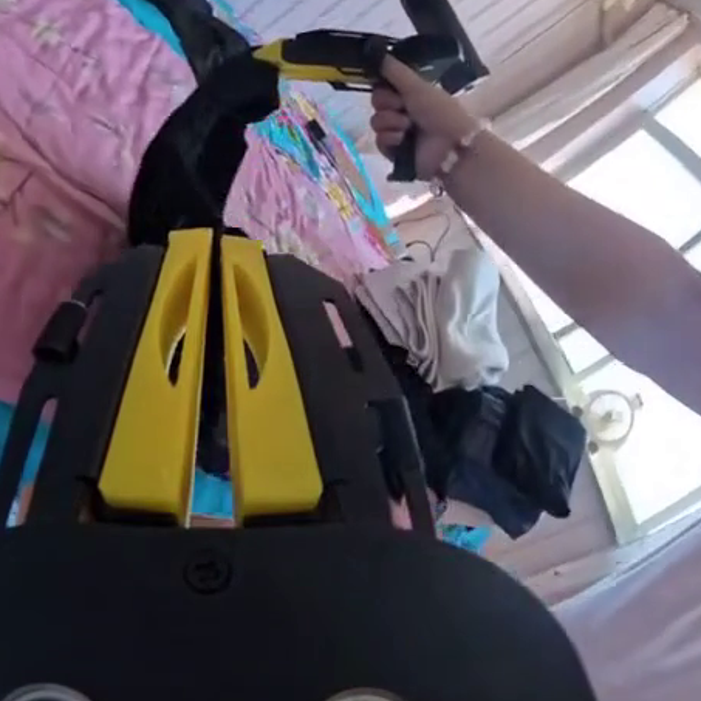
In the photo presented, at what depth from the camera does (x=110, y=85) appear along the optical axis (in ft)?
1.419

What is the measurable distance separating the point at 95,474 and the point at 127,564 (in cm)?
1.8

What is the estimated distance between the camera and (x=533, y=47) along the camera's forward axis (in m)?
1.915

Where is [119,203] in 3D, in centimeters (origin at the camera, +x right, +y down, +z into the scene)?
(-22.8, -14.1, 37.3)

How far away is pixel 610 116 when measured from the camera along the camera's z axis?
1981mm

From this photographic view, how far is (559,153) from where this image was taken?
2.122 m

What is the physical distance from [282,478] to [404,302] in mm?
842

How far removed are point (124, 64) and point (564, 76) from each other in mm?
2447

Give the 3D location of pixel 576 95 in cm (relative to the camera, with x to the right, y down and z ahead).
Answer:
(129.2, -121.7, 194.3)

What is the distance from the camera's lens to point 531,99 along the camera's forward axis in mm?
2101

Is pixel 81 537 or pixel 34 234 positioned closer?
pixel 81 537

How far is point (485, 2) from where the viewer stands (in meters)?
1.659

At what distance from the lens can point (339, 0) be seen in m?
1.519

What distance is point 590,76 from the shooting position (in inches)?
76.03

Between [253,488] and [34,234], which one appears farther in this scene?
[34,234]

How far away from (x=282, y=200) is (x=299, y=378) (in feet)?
2.612

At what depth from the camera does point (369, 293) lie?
0.933 metres

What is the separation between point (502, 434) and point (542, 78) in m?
2.190

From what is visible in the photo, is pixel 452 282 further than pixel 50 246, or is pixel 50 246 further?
pixel 452 282

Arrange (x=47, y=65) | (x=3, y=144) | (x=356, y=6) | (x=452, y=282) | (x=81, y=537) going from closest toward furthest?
1. (x=81, y=537)
2. (x=3, y=144)
3. (x=47, y=65)
4. (x=452, y=282)
5. (x=356, y=6)

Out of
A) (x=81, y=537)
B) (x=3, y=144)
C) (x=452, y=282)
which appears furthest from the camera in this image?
(x=452, y=282)

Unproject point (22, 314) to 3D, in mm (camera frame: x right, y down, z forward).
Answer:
(-229, -13, 249)

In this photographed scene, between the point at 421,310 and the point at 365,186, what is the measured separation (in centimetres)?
113.5
